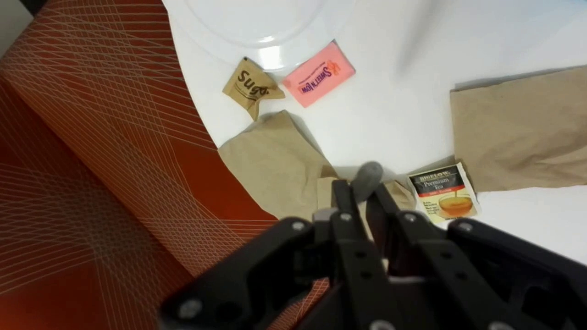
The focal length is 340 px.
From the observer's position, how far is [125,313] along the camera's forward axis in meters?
0.802

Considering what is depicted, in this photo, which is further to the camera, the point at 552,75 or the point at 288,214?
the point at 288,214

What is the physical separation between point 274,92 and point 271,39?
1.84 inches

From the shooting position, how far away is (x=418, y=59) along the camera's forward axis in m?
0.285

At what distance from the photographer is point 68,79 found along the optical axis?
2.312 ft

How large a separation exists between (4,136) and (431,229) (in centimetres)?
89.5

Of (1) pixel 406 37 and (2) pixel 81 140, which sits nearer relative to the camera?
(1) pixel 406 37

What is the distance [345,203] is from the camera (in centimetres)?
14.2

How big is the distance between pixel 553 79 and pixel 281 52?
22.4 cm

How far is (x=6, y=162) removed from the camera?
70.4 centimetres

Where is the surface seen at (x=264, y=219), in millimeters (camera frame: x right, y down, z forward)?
(-74, 125, 788)

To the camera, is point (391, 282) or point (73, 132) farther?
point (73, 132)

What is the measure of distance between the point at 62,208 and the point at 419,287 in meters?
0.874

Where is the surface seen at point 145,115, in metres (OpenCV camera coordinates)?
(-0.318, -0.106, 0.708)

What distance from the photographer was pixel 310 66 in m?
0.306

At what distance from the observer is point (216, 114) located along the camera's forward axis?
14.10 inches

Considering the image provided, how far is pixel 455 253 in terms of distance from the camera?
98 millimetres
